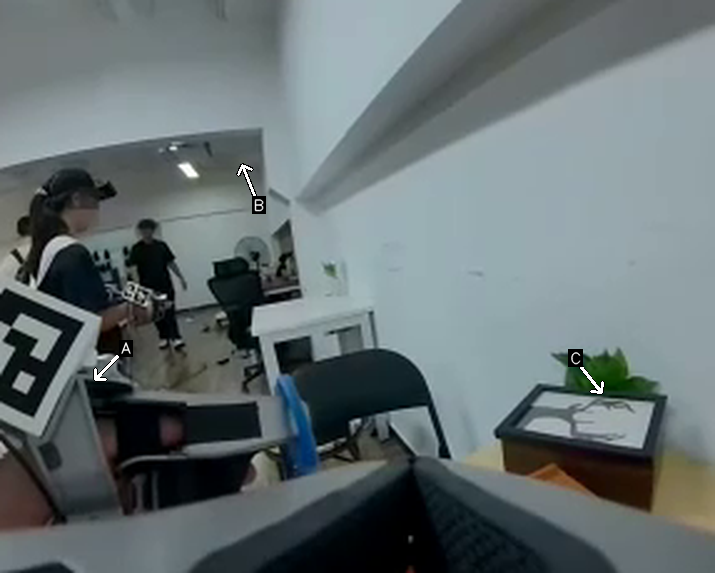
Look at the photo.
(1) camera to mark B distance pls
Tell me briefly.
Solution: The distance from the camera to mark B is 5.03 metres.
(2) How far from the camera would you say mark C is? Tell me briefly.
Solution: In this image, the depth of mark C is roughly 0.49 metres.
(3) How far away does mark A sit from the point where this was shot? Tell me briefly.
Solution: In camera coordinates, mark A has a depth of 0.17 metres.
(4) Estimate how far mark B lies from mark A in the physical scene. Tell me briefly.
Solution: Between mark A and mark B, the distance is 5.36 metres.
